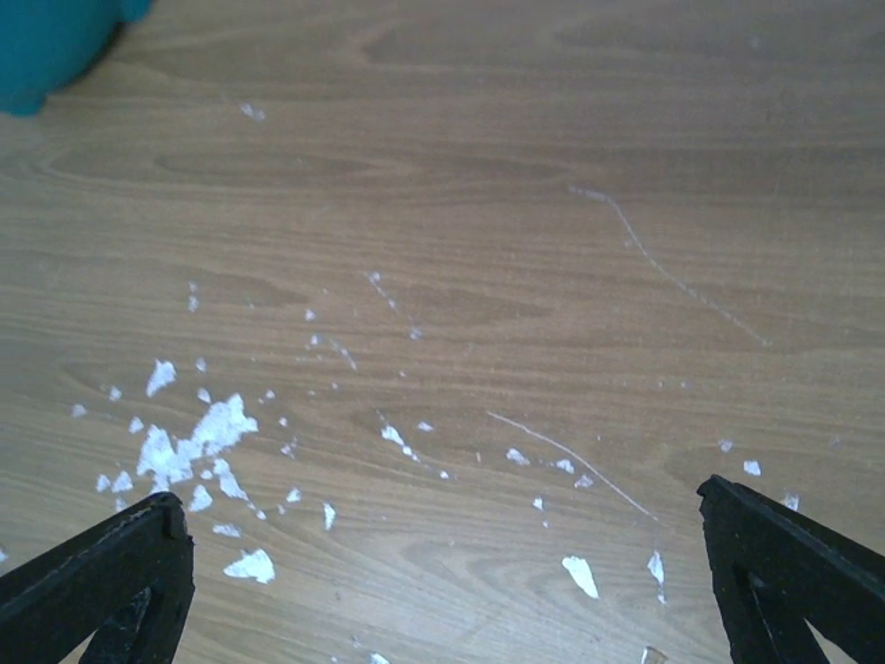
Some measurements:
The approach-axis offset between the TCP and the teal bin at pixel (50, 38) is 0.314 m.
Relative to the end effector, the teal bin falls on the left.
The vertical component of the teal bin's offset from the gripper axis, in the wrist image, is 0.090 m up.
